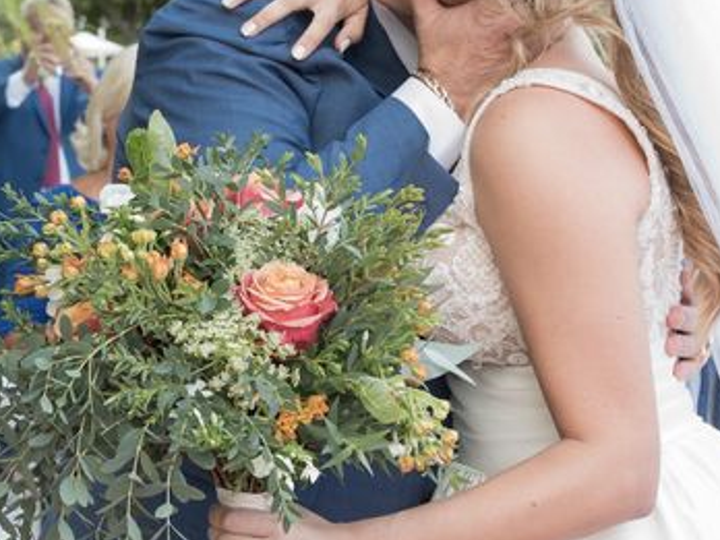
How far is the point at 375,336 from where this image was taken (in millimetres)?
1900

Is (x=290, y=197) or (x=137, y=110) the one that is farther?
(x=137, y=110)

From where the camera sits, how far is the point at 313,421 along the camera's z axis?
1910 mm

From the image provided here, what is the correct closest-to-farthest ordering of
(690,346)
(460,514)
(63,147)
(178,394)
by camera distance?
(178,394) < (460,514) < (690,346) < (63,147)

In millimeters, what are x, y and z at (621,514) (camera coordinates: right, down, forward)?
(374, 348, 2237)

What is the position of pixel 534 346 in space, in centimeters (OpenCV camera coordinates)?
(25, 11, 221)

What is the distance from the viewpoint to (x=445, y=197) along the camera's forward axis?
7.57ft

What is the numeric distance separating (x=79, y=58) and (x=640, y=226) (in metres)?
5.28

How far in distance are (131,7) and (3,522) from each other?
19.4m

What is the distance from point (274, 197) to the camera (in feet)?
6.22

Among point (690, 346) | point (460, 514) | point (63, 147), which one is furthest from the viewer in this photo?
point (63, 147)

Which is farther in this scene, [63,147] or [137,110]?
[63,147]

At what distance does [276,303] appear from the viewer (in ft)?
5.96

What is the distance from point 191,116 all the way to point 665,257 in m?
0.79

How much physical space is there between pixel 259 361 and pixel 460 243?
0.63 m

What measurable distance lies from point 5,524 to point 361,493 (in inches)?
25.1

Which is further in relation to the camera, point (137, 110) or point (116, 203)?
point (137, 110)

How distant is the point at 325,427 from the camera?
1891mm

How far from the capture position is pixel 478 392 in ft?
8.27

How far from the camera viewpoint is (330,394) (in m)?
1.95

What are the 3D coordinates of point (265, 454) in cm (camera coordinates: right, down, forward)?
(-11, 22, 182)

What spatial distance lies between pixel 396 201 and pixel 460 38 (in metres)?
0.59

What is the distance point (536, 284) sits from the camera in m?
2.19
